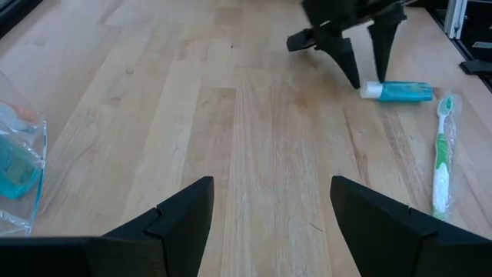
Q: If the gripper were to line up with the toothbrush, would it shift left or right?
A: Right
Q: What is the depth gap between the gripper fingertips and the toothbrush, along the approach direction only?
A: 22.2 centimeters
